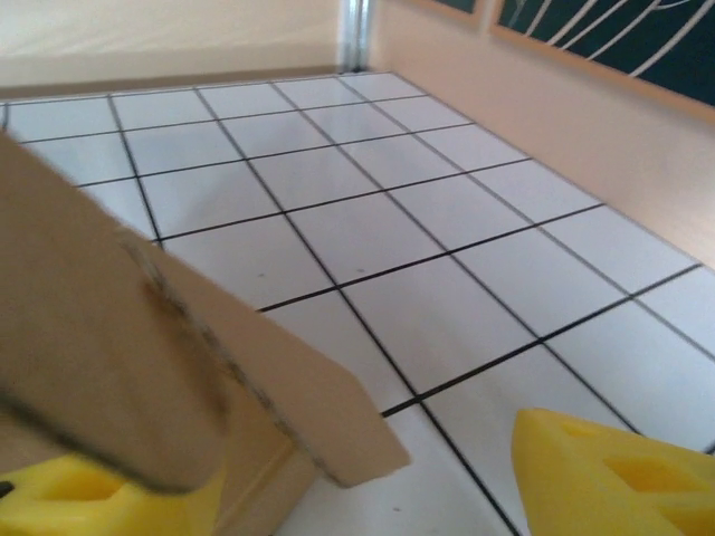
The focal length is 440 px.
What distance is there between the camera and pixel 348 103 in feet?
1.874

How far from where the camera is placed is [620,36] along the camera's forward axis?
1.264 ft

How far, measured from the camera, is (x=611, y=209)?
16.90 inches

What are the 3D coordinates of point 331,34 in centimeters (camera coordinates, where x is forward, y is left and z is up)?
(70.9, 4.2, 38.6)

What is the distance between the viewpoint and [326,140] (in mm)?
485

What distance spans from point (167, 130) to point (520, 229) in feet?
1.227

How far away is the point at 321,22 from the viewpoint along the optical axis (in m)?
0.690

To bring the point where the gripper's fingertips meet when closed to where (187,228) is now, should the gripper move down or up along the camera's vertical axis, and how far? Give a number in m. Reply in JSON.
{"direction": "up", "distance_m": 0.069}

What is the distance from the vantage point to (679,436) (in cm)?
24.6

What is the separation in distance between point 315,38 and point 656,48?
1.641 feet

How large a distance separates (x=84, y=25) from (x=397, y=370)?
598 mm

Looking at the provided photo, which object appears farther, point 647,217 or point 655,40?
point 647,217

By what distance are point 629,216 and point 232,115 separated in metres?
0.435

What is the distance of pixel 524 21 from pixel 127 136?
43.2cm

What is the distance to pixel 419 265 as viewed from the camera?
0.338 meters

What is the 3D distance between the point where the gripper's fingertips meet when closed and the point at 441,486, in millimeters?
144

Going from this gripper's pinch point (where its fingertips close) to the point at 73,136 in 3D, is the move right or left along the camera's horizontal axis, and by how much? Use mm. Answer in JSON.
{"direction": "left", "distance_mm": 287}

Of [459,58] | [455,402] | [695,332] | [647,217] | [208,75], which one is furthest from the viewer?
[208,75]

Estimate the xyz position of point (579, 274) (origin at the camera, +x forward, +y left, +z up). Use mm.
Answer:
(348, -176, -1)

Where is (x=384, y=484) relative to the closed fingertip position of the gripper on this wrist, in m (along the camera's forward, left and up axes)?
(0.119, -0.011, -0.067)

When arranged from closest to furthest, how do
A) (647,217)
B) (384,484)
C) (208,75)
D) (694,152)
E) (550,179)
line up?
(384,484) < (694,152) < (647,217) < (550,179) < (208,75)

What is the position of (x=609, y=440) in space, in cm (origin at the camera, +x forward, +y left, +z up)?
(7.3, -4.2, -2.8)

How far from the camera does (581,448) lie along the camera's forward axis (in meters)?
0.071

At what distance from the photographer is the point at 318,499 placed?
20.3 centimetres

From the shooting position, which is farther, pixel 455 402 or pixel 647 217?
pixel 647 217

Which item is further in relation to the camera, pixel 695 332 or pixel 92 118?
pixel 92 118

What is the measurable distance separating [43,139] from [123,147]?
7.8 cm
